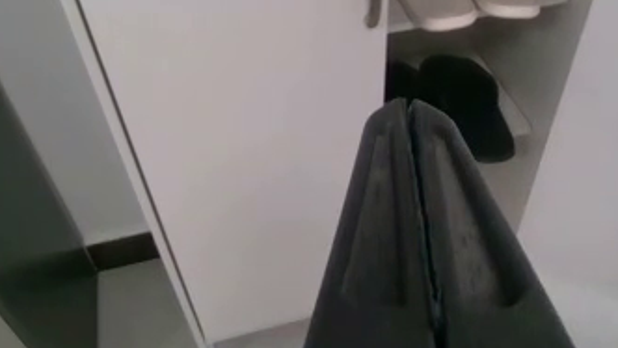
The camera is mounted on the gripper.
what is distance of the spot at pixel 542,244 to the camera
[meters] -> The spot at pixel 542,244 sits about 0.828 m away.
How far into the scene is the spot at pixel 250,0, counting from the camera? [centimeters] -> Roughly 46.2 cm.
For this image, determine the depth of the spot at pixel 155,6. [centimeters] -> Approximately 44.7 cm.
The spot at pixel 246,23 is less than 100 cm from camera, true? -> yes
